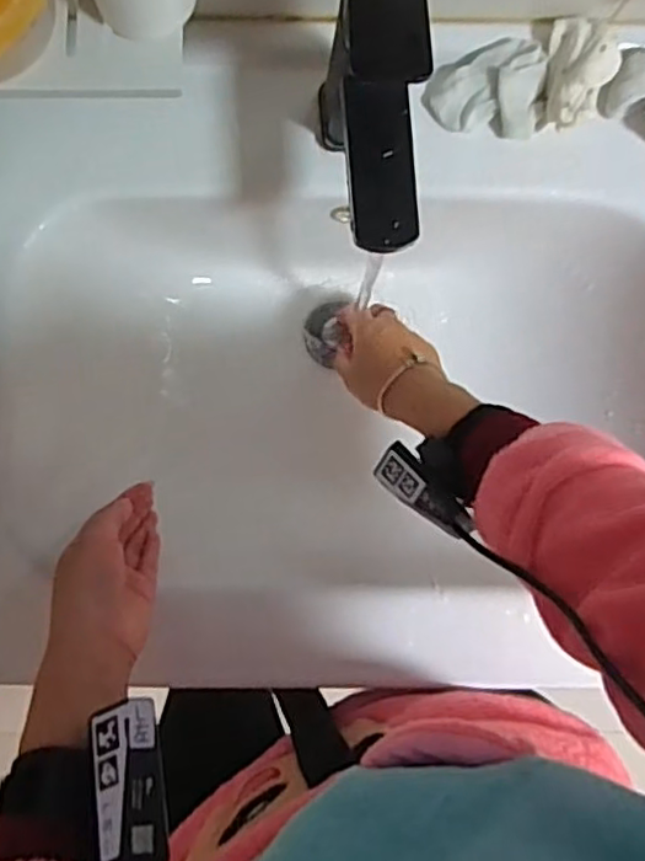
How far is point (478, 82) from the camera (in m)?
0.55
